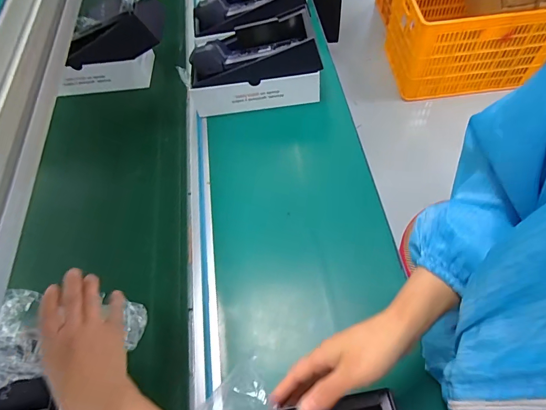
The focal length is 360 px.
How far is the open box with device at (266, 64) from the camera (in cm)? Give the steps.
Edges: (190, 86), (319, 53)
True size ~ 27.3 cm
Apparent size = sqrt((319 - 190)**2 + (86 - 53)**2) = 133 px
Distance from the camera = focal length * true size / apparent size = 360 * 27.3 / 133 = 73.9 cm
